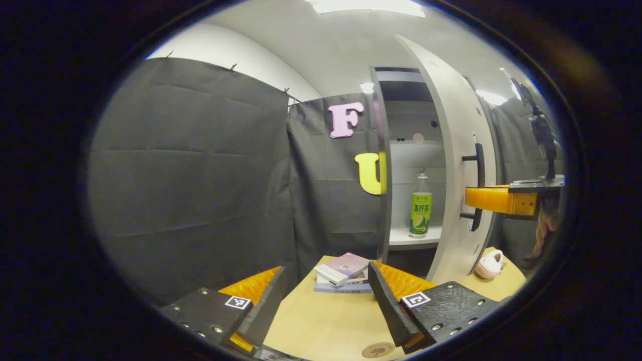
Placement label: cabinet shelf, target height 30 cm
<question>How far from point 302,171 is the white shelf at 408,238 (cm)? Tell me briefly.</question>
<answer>Going straight from the white shelf at 408,238 to point 302,171 covers 90.8 cm.</answer>
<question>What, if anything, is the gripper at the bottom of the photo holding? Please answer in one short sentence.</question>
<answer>The gripper is not holding anything.</answer>
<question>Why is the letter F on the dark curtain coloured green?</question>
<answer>It is pink, not green.</answer>
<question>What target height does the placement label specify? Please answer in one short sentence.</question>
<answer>The label specifies a target height of 30 cm.</answer>
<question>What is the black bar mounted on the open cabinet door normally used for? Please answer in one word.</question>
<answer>Opening</answer>
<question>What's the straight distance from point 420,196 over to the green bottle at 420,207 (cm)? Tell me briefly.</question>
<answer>The vector from point 420,196 to the green bottle at 420,207 has a length of 3.9 cm.</answer>
